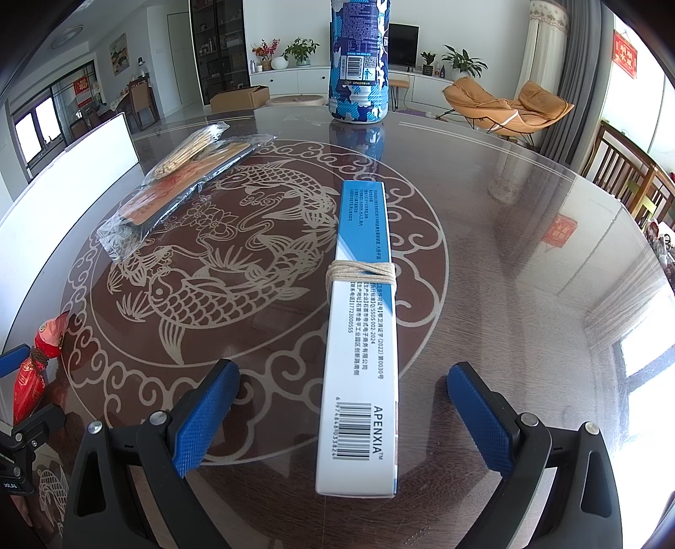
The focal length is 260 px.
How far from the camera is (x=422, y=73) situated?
1.828 meters

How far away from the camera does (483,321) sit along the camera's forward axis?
0.437ft

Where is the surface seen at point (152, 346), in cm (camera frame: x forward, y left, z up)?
(12.1, 11.2, -3.3)

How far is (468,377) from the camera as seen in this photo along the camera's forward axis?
0.303ft

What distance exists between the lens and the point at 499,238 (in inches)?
6.94

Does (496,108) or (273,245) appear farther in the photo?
(496,108)

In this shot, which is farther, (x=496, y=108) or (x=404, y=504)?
(x=496, y=108)

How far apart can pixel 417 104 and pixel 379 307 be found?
107.64 inches

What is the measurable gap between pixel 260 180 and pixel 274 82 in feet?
9.856

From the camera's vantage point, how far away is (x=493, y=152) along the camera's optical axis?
293 mm

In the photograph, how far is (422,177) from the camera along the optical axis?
22.5cm

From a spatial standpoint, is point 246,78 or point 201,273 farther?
point 246,78

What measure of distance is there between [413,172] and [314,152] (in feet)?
0.356

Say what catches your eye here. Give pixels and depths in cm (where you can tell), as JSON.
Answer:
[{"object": "red packet", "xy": [32, 372]}, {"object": "long white-and-blue box", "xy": [363, 334], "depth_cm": 8.2}]

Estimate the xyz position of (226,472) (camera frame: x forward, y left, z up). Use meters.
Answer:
(0.086, 0.051, -0.081)

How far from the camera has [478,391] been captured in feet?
0.267

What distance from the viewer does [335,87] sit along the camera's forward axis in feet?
0.913

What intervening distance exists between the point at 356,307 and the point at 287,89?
3.116 m
